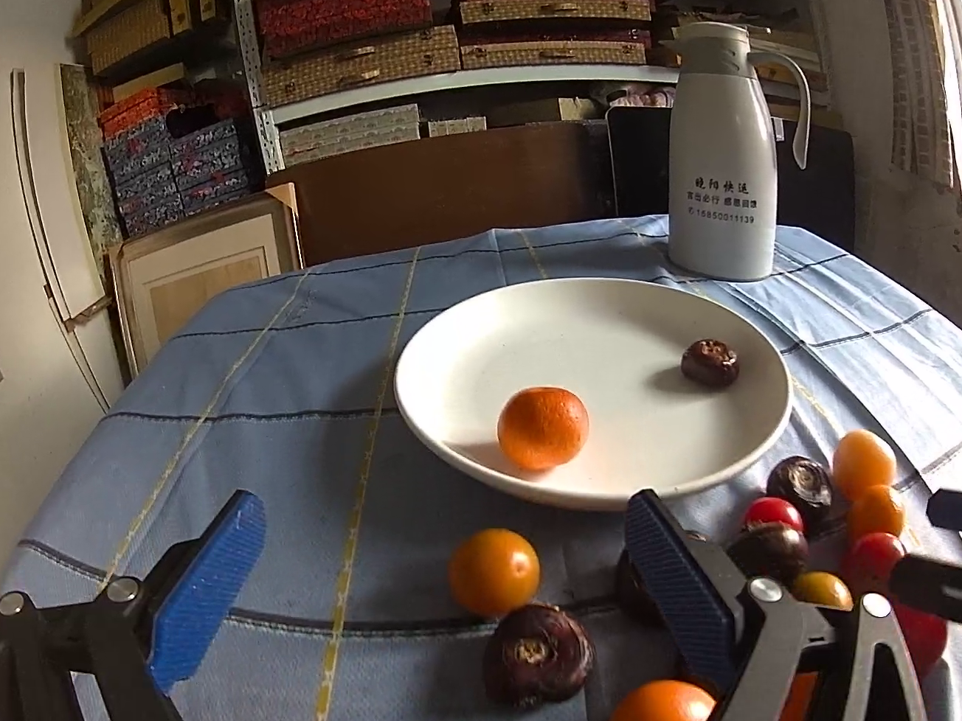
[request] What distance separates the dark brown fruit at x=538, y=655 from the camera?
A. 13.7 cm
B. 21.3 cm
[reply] A
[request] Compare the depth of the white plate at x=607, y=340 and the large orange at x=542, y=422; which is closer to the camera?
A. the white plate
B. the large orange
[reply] B
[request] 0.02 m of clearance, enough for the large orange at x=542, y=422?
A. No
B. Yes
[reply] A
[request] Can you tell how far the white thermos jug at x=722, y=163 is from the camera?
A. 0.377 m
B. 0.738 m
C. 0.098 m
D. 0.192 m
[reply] A
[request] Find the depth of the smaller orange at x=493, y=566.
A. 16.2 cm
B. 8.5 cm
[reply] A
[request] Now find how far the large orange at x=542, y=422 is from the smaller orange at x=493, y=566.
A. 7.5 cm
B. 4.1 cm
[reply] A
